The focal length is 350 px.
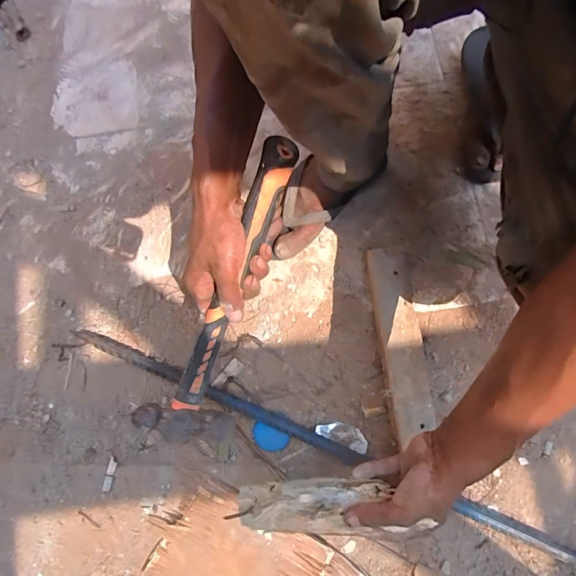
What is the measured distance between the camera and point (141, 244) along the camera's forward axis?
1.957ft

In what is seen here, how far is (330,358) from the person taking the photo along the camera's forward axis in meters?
0.532

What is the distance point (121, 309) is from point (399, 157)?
0.513 metres

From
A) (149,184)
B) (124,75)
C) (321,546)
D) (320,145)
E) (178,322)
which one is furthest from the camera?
(124,75)

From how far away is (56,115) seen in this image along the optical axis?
67.1cm

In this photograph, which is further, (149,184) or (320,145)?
(149,184)

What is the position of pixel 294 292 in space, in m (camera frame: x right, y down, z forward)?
(0.012, 0.010, 0.558)

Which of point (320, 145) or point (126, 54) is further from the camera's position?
point (126, 54)

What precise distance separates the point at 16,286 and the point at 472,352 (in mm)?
720

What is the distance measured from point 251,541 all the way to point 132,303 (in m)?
0.389

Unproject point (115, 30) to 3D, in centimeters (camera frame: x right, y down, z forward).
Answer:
(-31.6, -47.1, 72.0)

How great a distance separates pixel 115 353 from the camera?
53.1 cm

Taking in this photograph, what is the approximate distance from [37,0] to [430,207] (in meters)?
0.825

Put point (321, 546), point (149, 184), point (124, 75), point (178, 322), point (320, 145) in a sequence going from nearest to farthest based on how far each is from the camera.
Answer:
point (320, 145) < point (321, 546) < point (178, 322) < point (149, 184) < point (124, 75)

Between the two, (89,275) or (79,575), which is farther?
(89,275)

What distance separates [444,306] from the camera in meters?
0.532

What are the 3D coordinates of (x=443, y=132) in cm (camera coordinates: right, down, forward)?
(26.5, -25.8, 60.8)

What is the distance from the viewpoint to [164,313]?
1.869 ft

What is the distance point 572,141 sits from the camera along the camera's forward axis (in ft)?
0.853

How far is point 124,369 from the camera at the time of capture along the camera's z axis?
55.0 cm

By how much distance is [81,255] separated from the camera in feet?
1.958

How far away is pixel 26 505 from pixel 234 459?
0.285 m

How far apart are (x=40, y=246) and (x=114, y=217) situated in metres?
0.126
